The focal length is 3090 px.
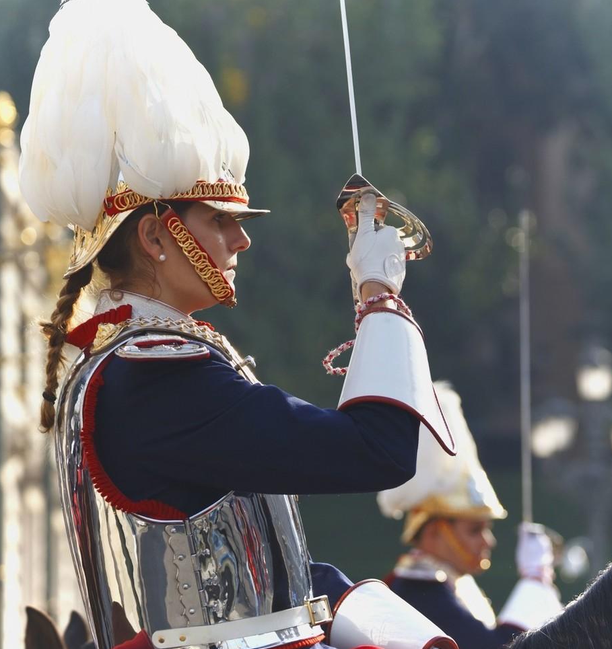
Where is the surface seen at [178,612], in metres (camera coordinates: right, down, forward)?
(-0.25, 0.57, 6.13)

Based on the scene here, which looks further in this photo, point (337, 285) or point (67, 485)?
point (337, 285)

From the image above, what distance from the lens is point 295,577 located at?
6.31 meters

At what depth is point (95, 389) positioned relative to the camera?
630 centimetres

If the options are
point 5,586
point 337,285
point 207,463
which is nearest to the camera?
point 207,463

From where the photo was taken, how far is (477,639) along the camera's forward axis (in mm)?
10943

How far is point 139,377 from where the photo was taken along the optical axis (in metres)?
6.21

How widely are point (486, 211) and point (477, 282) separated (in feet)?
28.6

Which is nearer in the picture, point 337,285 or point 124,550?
point 124,550

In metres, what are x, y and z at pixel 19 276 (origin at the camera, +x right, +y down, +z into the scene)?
(-4.07, -0.69, 43.88)

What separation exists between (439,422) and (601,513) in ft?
85.7

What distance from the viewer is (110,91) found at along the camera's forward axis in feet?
21.8

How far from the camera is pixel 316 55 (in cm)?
6372

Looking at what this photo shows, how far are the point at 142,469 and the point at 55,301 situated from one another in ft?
3.87

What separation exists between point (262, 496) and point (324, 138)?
56.1 metres

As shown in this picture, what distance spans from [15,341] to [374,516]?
22794 millimetres

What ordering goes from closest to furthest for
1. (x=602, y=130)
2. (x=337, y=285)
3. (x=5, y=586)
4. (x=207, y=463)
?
(x=207, y=463)
(x=5, y=586)
(x=337, y=285)
(x=602, y=130)

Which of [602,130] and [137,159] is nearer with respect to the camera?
[137,159]

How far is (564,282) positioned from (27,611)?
70623 mm

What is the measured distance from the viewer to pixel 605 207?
68175mm

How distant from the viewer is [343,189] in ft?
21.7

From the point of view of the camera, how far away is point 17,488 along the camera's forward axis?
41.8 m

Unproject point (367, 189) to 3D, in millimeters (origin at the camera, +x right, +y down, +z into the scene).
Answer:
(128, -284, 6473)
